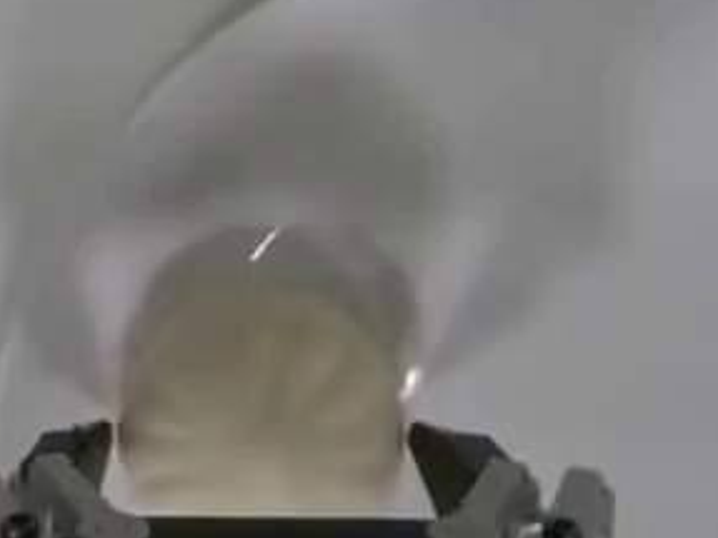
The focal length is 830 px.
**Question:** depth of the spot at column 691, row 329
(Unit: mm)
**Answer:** Estimated at 267 millimeters.

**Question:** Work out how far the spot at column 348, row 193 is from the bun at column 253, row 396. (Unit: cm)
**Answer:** They're about 6.5 centimeters apart.

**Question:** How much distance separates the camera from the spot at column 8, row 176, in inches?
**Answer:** Estimated at 9.5 inches.

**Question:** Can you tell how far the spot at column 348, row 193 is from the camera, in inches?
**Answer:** Close to 9.6 inches.

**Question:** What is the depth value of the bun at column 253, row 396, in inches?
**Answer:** Around 9.5 inches.

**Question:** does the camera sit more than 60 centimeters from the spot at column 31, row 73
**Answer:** no

